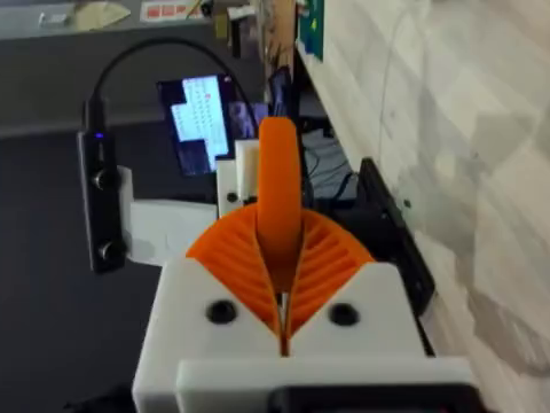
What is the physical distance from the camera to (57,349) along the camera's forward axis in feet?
7.456

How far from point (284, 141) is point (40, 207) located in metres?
3.186

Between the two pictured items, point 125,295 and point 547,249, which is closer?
point 547,249

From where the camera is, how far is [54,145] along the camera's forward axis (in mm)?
3319

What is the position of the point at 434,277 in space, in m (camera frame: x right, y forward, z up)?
(0.158, 0.415, -0.070)

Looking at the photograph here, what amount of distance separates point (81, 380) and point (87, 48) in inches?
90.83

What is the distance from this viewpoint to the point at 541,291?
0.271m

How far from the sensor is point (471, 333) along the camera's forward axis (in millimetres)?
363

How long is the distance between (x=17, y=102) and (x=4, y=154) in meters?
0.428

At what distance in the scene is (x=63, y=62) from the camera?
314.3 centimetres

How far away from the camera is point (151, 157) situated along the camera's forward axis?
3063 millimetres

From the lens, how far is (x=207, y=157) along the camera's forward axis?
2.240m

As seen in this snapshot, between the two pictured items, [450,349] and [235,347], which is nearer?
[235,347]

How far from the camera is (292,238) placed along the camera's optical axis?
0.588 ft

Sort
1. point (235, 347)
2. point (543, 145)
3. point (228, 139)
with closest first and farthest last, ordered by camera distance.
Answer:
1. point (235, 347)
2. point (543, 145)
3. point (228, 139)

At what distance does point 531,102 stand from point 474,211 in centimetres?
10.0

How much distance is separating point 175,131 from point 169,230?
1.871m

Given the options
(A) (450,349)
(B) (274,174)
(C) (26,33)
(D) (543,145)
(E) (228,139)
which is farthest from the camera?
(C) (26,33)

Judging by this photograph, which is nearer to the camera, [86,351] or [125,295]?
[86,351]

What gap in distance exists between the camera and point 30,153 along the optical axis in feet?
10.721

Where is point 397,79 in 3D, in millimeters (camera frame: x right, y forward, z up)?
(128, 439, 133)

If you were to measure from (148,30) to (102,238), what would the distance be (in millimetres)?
3163

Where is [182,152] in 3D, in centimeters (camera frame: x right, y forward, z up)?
(-49.0, 221.9, 29.0)
